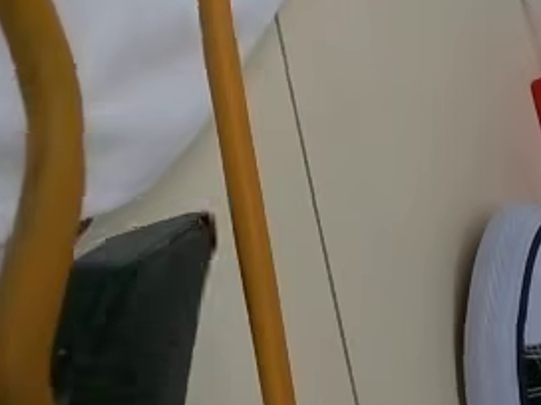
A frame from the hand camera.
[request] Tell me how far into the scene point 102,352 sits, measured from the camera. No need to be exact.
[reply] 7 cm
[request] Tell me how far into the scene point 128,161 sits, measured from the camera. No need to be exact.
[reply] 22 cm
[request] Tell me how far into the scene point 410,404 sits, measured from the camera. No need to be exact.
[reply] 32 cm
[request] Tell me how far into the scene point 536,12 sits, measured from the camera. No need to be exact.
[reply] 46 cm
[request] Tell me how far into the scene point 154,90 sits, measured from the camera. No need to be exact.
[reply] 23 cm
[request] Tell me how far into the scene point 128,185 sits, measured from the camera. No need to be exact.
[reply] 22 cm
